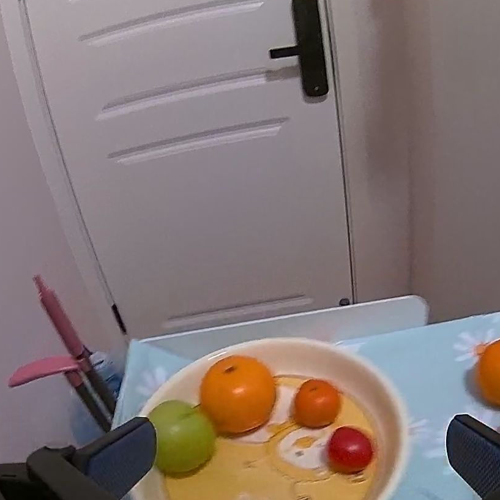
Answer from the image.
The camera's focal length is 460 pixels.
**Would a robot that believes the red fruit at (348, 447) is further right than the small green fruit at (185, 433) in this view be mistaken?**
No

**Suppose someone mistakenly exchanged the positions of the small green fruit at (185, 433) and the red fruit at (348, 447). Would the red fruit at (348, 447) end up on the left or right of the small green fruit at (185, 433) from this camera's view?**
Left

